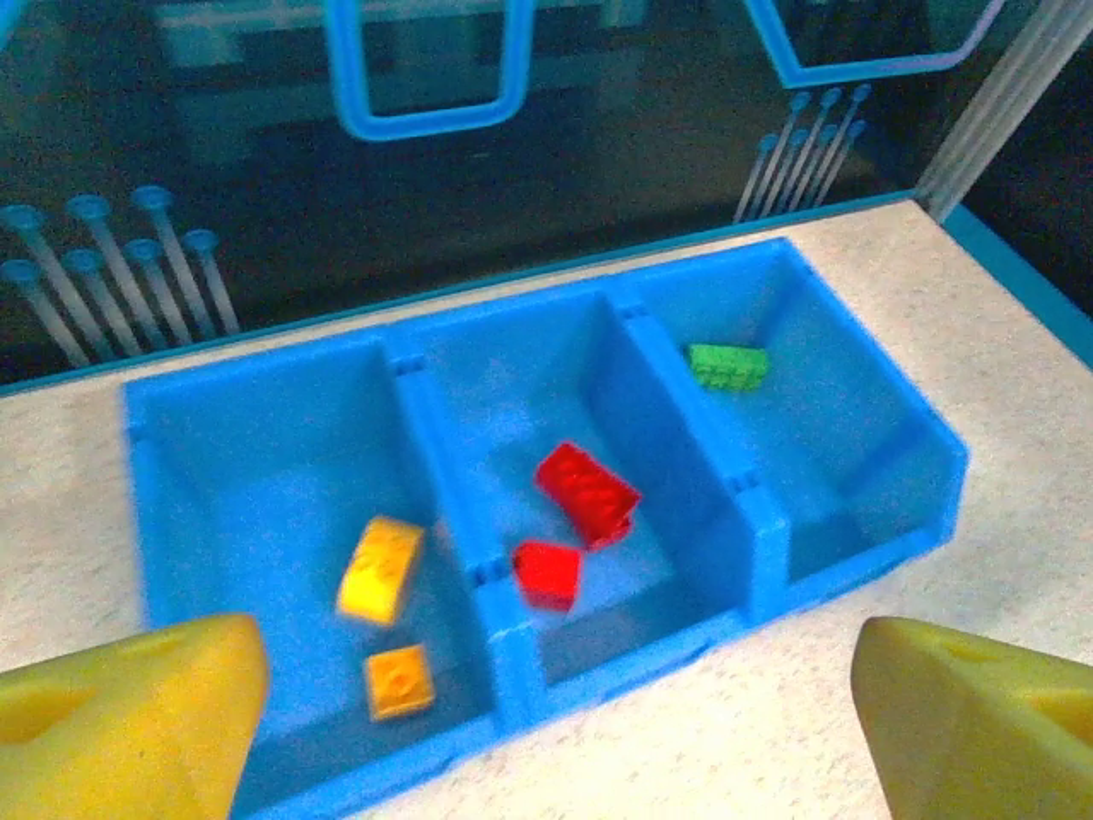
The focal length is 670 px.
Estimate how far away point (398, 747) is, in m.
0.374
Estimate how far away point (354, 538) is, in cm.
44.1
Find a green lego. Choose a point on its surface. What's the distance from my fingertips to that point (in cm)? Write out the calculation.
Where the fingertips would meet: pixel (555, 653), depth ≈ 9.3 cm
Green lego: pixel (728, 366), depth ≈ 52.9 cm
Forward = object depth − fingertip depth = 52.9 − 9.3 = 43.6 cm
Right of the fingertips ≈ 14.4 cm
Down from the fingertips ≈ -6.8 cm
Straight-line distance = √(forward² + right² + down²) = √(43.6² + 14.4² + (-6.8)²) = 46.4 cm
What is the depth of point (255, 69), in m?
0.395
